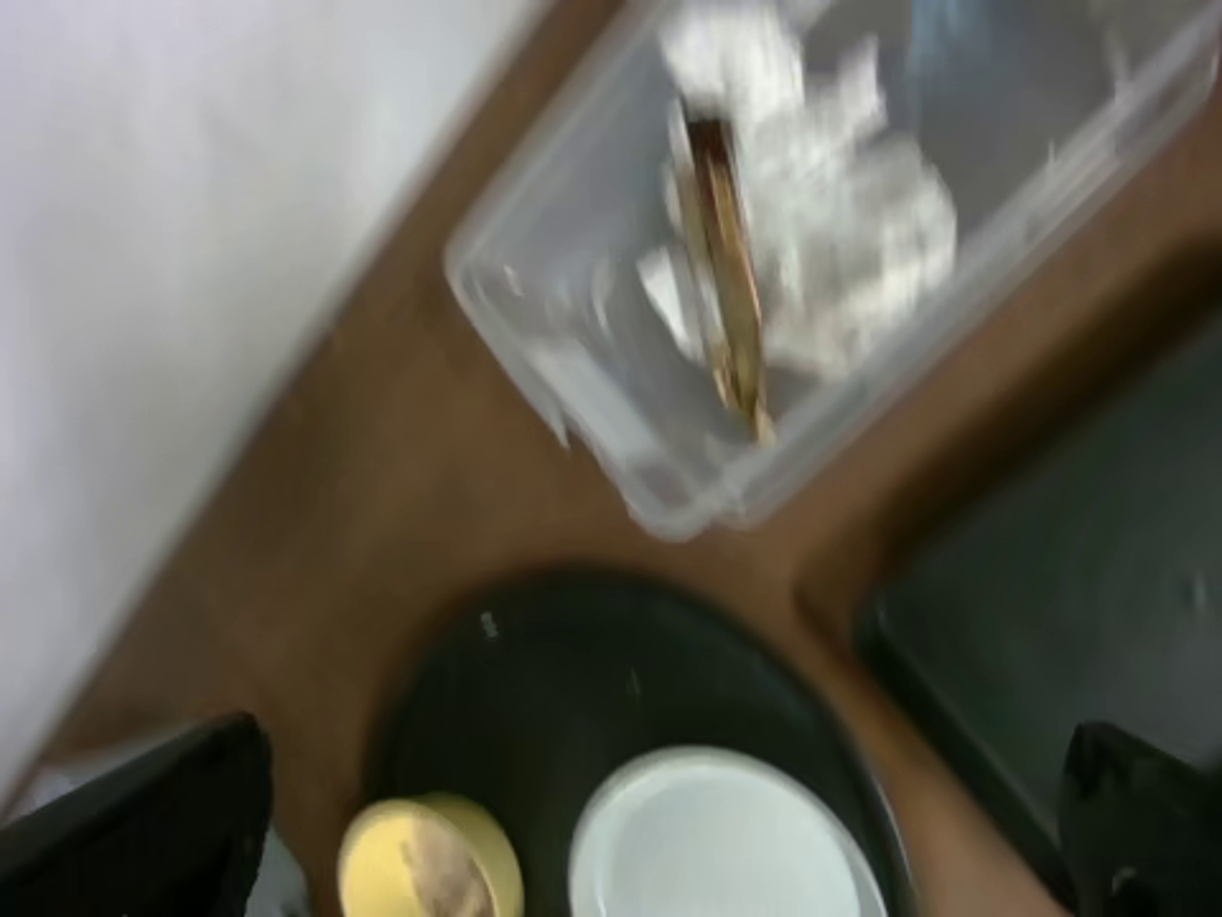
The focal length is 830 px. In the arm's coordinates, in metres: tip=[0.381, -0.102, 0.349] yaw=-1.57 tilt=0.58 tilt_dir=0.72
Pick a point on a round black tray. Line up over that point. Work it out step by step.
Round black tray: pixel (591, 671)
Spot straight below the gripper: (941, 525)
Offset right in the image ≈ -0.201 m
Offset up in the image ≈ -0.096 m
Image right, in the arm's axes = (cos(yaw), sin(yaw)) = (cos(-1.57), sin(-1.57)) = (0.001, -1.000)
Image up, in the arm's axes = (-sin(yaw), cos(yaw)) = (1.000, 0.001)
Move = offset right · image right + offset up · image up = -0.201 · (0.001, -1.000) + (-0.096) · (1.000, 0.001) = (-0.096, 0.201) m
Goal = tip + move = (0.381, -0.102) + (-0.096, 0.201) = (0.285, 0.099) m
Distance to move = √((-0.096)² + 0.201²) = 0.223 m
Lined up before the move (within 0.02 m)? 0.223 ≥ 0.02, so no
